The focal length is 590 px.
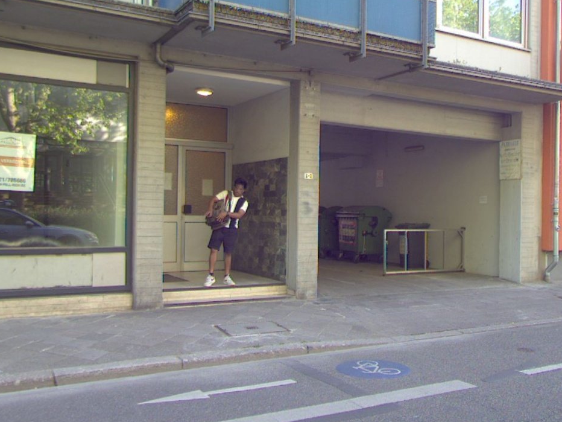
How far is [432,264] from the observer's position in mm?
13196

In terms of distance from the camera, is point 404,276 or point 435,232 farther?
point 435,232

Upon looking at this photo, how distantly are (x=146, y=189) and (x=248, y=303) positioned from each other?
2.15 metres

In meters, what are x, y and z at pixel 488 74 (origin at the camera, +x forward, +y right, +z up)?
(10.12, 3.59, 2.26)

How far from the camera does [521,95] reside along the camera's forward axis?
11.6m

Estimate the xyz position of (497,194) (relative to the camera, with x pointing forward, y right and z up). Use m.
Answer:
(12.44, 4.57, 0.33)

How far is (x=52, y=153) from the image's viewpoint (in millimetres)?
14725

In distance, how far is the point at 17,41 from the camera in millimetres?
7509

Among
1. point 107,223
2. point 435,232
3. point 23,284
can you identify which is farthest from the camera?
point 435,232

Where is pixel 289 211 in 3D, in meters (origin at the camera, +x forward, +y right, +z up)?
(9.52, 0.13, -0.01)

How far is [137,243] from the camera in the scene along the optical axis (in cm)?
821

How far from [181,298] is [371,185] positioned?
9005mm

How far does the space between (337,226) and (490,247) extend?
4388 millimetres

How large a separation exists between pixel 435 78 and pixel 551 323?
4365mm

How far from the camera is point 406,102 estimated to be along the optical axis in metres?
11.2

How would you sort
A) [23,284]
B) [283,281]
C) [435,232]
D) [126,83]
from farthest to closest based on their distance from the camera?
[435,232]
[283,281]
[126,83]
[23,284]

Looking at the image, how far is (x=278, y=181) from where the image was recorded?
32.2ft

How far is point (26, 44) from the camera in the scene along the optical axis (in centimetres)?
759

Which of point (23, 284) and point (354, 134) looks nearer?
point (23, 284)

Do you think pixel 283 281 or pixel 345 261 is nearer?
pixel 283 281

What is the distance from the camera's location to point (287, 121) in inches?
379

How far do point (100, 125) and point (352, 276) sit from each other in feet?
17.5

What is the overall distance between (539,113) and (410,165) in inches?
144
